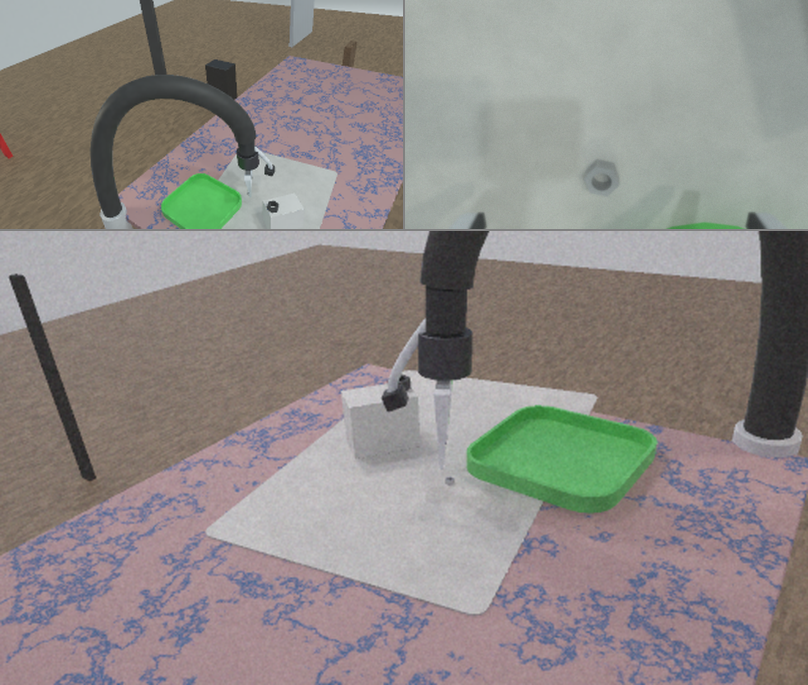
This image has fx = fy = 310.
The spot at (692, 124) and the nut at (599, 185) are 46 mm apart.
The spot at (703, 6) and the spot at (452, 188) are 130 mm apart.
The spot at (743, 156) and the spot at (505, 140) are 98 mm apart.
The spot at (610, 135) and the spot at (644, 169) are 21 mm apart.
